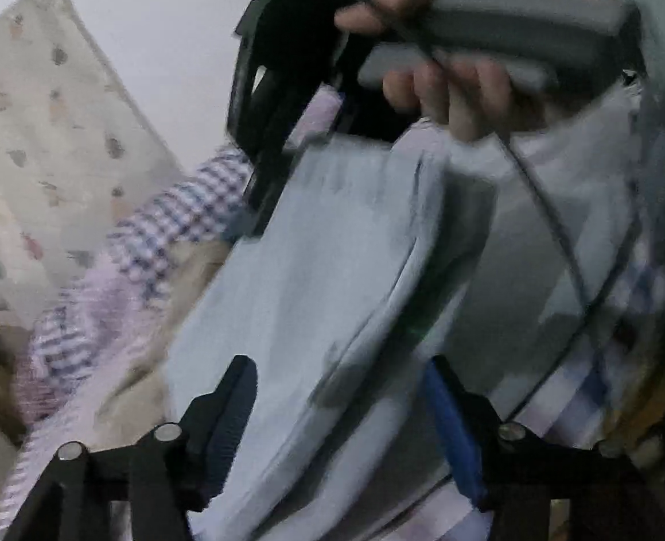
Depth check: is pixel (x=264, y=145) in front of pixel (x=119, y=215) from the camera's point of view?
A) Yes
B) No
A
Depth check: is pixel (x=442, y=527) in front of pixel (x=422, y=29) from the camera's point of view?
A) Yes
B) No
B
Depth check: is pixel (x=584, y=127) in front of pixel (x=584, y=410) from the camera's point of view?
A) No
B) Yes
A
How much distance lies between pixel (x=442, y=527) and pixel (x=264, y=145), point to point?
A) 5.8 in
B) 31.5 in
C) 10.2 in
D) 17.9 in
C
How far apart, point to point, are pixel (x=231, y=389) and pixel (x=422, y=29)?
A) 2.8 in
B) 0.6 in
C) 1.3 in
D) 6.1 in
D
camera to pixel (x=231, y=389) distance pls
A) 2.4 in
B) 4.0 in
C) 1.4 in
B
